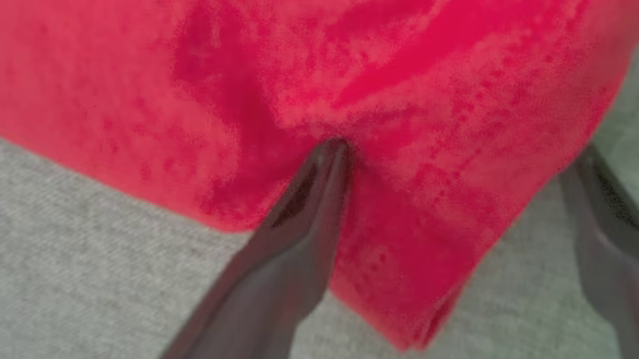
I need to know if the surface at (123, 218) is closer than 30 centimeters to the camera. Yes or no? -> Yes.
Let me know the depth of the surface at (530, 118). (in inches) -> 3.2 inches.
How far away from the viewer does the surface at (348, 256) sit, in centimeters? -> 10.4 centimeters.
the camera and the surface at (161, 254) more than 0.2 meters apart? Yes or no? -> No.
